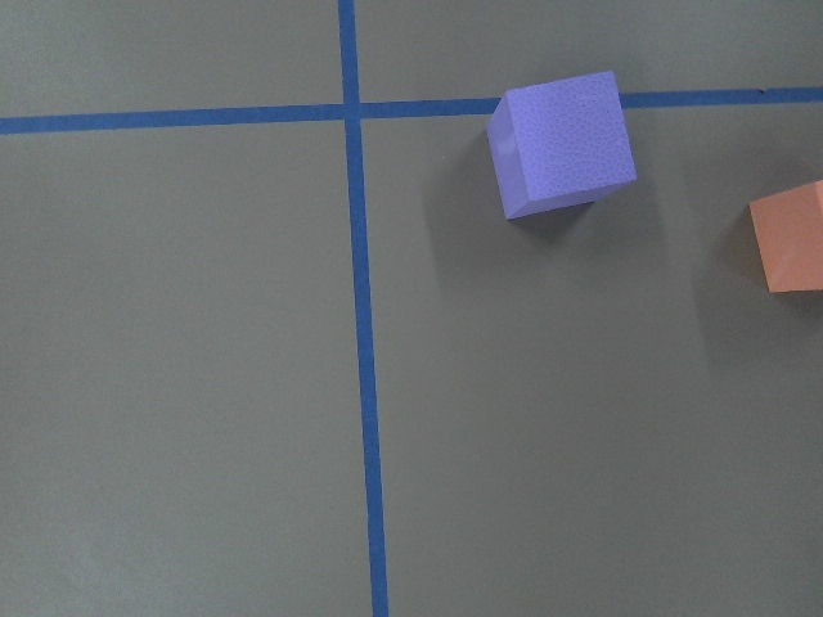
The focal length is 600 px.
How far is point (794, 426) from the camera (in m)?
0.39
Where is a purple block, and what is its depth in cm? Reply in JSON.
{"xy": [563, 144], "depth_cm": 32.1}
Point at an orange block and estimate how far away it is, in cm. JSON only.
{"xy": [787, 238], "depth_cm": 35.7}
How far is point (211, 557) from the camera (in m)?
0.36
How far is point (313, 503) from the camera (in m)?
0.37
